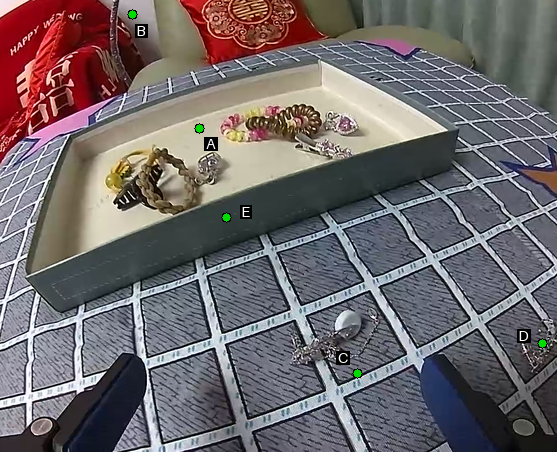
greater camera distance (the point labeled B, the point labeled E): The point labeled B.
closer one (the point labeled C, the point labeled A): The point labeled C.
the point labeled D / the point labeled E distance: 0.177 m.
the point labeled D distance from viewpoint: 0.117 m.
